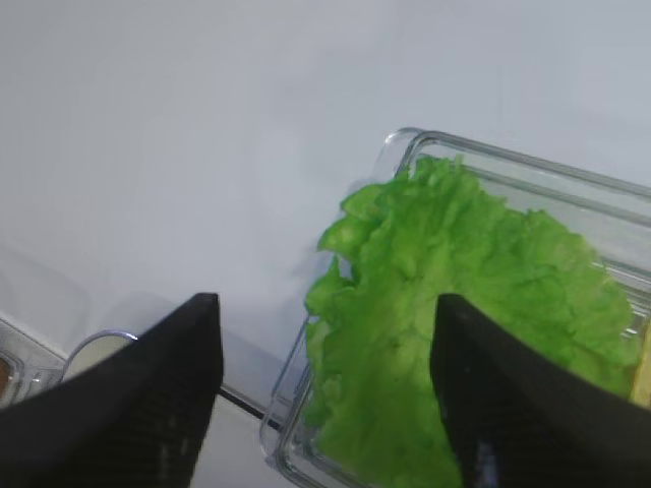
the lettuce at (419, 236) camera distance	6.9 inches
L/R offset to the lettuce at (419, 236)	Right: 1.3 inches
